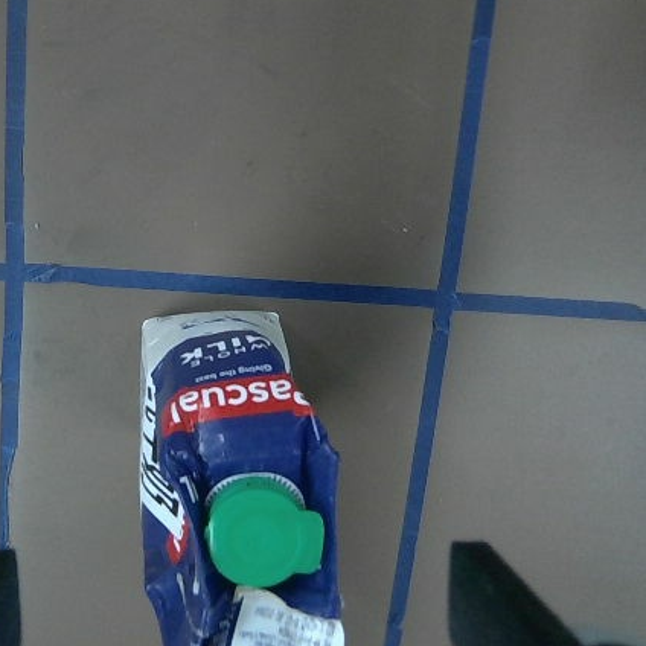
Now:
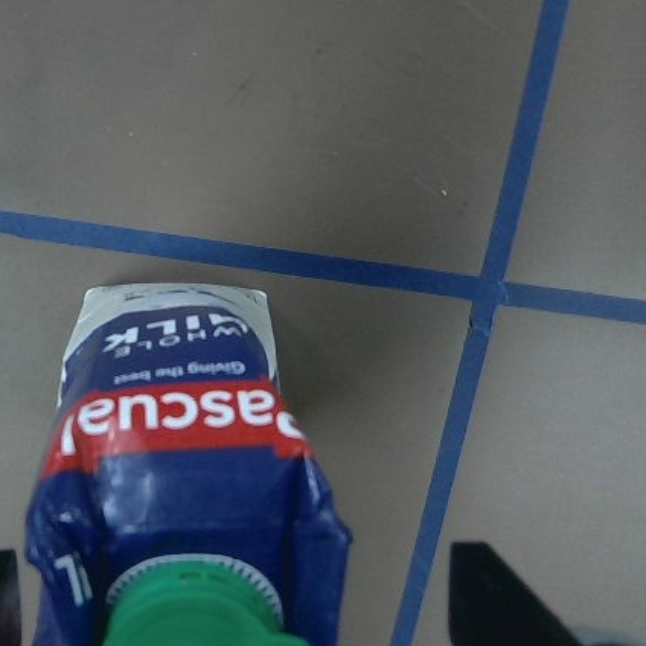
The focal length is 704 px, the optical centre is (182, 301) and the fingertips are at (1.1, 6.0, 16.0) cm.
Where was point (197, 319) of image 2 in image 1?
[238, 339]
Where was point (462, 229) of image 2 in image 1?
[421, 256]
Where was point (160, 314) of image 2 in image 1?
[213, 338]
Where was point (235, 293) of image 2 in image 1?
[256, 316]
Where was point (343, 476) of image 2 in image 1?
[348, 448]
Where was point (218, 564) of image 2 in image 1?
[267, 477]
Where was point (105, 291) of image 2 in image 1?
[160, 321]
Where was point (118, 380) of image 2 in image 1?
[197, 380]
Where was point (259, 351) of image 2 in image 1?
[279, 356]
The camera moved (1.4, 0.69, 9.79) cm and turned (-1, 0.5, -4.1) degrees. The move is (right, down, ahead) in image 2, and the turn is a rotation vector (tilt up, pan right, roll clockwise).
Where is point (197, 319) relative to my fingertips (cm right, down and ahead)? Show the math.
Match in image 1: (238, 339)
Lens distortion: small
Corrected for the turn = (238, 339) rotated by (1, -0.5, 4.1) degrees = (229, 330)
Shift in x = 229 - 197 = 32 px
Pixels from centre = 229 - 182 = 47 px
Depth = (focal length × move right - pixels from centre × move ahead) / shift = (704 × 1.4 - 47 × 9.79) / 32 = (985.6 - 460.13) / 32 = 525.47 / 32 = 16.4 cm
Right of the camera = (x - centre x) × depth / focal length = (197 - 182) × 16.4 / 704 = 0.3 cm
Down from the camera = (y - centre y) × depth / focal length = (319 - 301) × 16.4 / 704 = 0.4 cm
Offset = (right, down, depth) - fingertips = (0.3, 0.4, 16.4) - (1.1, 6.0, 16.0) = (-0.8, -5.6, 0.4) cm
Would closing now pinch that exact spot? no
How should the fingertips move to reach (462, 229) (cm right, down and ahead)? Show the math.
Match in image 1: (421, 256)
Lens distortion: small
Corrected for the turn = (421, 256) rotated by (1, -0.5, 4.1) degrees = (417, 261)
Shift in x = 417 - 462 = -45 px
Pixels from centre = 417 - 182 = 235 px
Depth = (focal length × move right - pixels from centre × move ahead) / shift = (704 × 1.4 - 235 × 9.79) / (-45) = (985.6 - 2300.65) / (-45) = -1315.05 / (-45) = 29.2 cm
Right of the camera = (x - centre x) × depth / focal length = (462 - 182) × 29.2 / 704 = 11.6 cm
Down from the camera = (y - centre y) × depth / focal length = (229 - 301) × 29.2 / 704 = -3.0 cm
Offset = (right, down, depth) - fingertips = (11.6, -3.0, 29.2) - (1.1, 6.0, 16.0) = (10.5, -9.0, 13.2) cm
Would closing now pinch that exact spot? no
